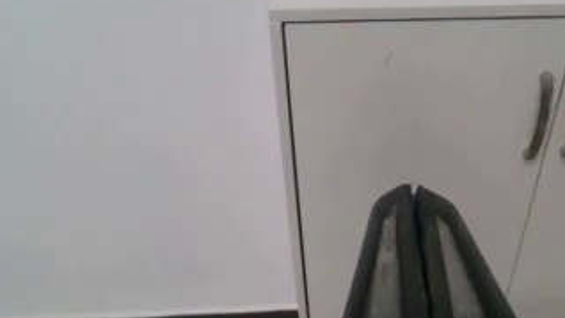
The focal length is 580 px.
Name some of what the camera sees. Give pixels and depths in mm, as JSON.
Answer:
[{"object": "white cabinet", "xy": [564, 171], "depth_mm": 519}]

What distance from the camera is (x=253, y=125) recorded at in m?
0.81

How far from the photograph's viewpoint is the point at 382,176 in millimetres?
519

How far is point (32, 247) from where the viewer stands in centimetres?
96.3

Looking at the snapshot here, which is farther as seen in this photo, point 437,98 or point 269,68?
point 269,68

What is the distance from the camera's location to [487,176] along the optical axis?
52.2cm

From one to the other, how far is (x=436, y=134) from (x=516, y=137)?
0.245 feet

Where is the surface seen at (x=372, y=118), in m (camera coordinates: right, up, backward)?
(0.076, 0.034, -0.483)

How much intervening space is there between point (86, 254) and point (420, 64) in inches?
27.60

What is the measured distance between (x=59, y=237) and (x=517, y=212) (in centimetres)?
70.6

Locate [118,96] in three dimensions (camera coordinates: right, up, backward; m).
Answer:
(-0.208, 0.078, -0.800)

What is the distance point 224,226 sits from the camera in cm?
92.6

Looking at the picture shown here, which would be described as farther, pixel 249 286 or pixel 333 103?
pixel 249 286

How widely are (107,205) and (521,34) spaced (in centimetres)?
66.5

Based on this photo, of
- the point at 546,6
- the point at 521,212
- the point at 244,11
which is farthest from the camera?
the point at 244,11

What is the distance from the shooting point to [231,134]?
824 mm

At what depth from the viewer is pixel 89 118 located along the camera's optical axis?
81.9 cm

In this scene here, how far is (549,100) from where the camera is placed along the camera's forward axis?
0.47m
